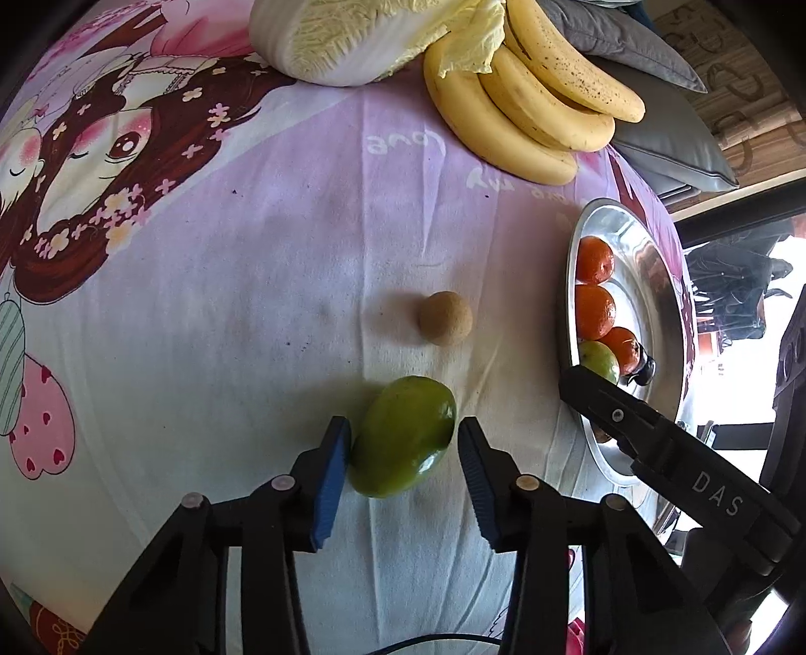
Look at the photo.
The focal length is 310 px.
Were the printed pink cloth at [225, 240] exchanged with an item placed at the very middle of the picture, in which direction, left or right, would the item be carried?
left
If you crop this photo a little at a time from the top edge, which of the green fruit at [407, 428] or the small brown round fruit at [446, 317] gets cut off first?
the small brown round fruit
Should the camera swing right or left to bring the printed pink cloth at [225, 240] toward the centre of the view?
left
Turn the image a quarter turn counterclockwise. Which of the green fruit at [407, 428] or the small brown round fruit at [446, 317] would then be further right?
the green fruit
